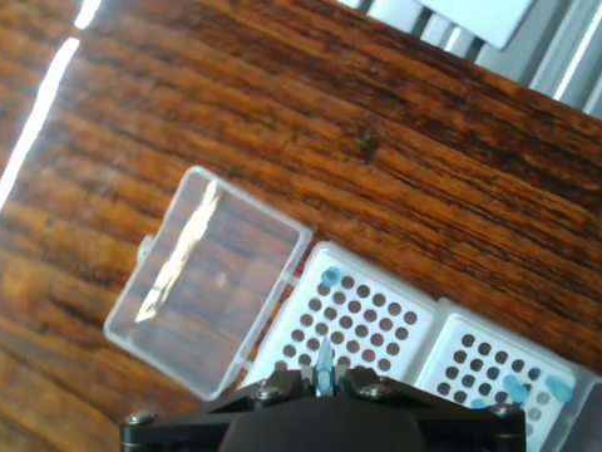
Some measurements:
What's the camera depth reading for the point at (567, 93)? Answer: About 0.367 m.
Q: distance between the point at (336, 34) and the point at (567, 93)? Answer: About 0.159 m.
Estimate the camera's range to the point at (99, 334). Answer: About 0.411 m.
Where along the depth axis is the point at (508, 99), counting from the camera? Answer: About 0.371 m.
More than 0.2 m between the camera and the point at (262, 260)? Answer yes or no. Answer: Yes.
